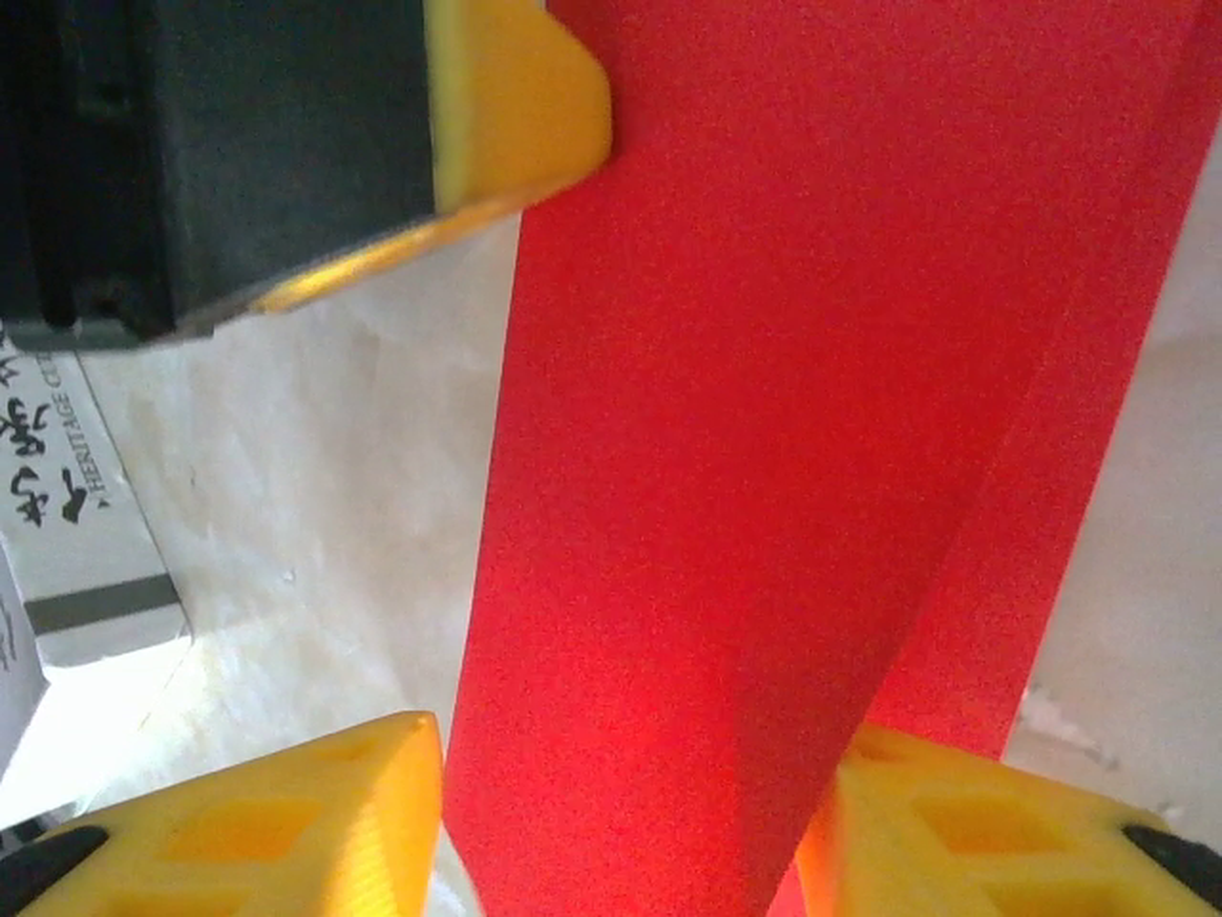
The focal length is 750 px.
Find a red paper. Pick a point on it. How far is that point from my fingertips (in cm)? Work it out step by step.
Where the fingertips would meet: pixel (616, 750), depth ≈ 9.3 cm
Red paper: pixel (764, 440), depth ≈ 11.3 cm
Forward = object depth − fingertip depth = 11.3 − 9.3 = 2.0 cm
Right of the fingertips ≈ 2.2 cm
Down from the fingertips ≈ -3.9 cm
Total distance = √(forward² + right² + down²) = √(2.0² + 2.2² + (-3.9)²) = 4.9 cm
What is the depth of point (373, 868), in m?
0.069
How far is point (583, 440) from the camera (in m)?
0.134
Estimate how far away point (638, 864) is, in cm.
13.3
